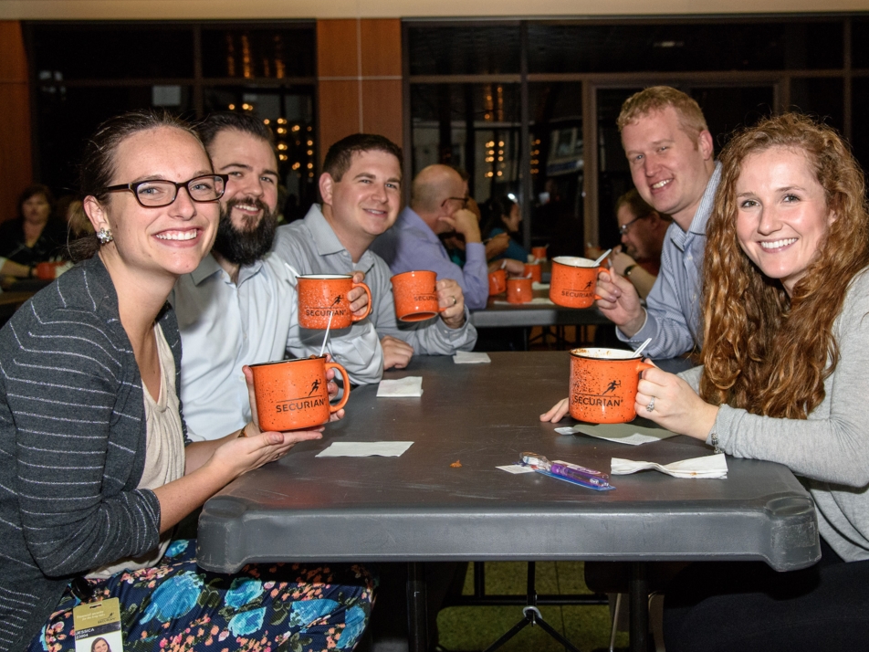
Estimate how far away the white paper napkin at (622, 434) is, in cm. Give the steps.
Opposite edges: (554, 429), (676, 433)
Real size ≈ 20.8 cm
Size in pixels = √((676 − 554)² + (433 − 429)²) = 122 px
Focal length ≈ 960 px
Depth = focal length × real size / size in pixels = 960 × 20.8 / 122 = 163.7 cm
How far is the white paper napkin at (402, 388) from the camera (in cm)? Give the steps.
Opposite edges: (377, 389), (422, 389)
Real size ≈ 9.6 cm
Size in pixels = 422 − 377 = 45 px
Depth = focal length × real size / size in pixels = 960 × 9.6 / 45 = 204.8 cm
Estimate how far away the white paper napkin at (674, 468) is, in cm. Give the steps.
Opposite edges: (610, 465), (726, 465)
Real size ≈ 16.5 cm
Size in pixels = 726 − 610 = 116 px
Depth = focal length × real size / size in pixels = 960 × 16.5 / 116 = 136.6 cm
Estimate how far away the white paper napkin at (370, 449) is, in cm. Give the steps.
Opposite edges: (315, 456), (413, 443)
Real size ≈ 15.5 cm
Size in pixels = √((413 − 315)² + (456 − 443)²) = 99 px
Depth = focal length × real size / size in pixels = 960 × 15.5 / 99 = 150.3 cm
